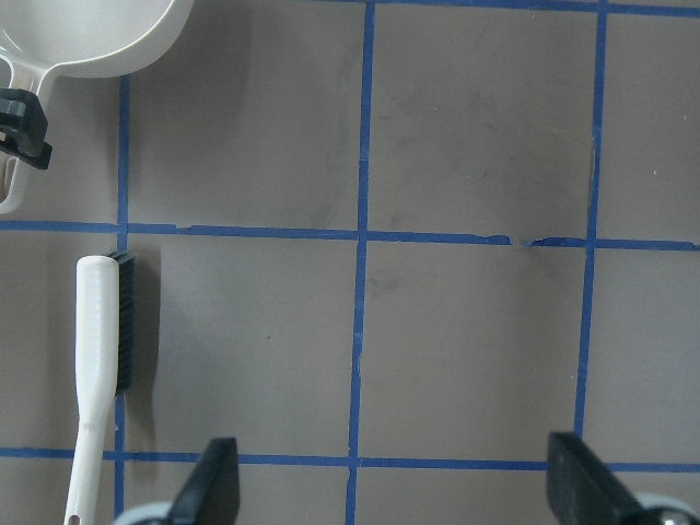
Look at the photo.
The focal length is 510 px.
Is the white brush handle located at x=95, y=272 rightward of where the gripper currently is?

No.

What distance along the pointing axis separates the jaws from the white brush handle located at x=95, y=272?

12.0 in.

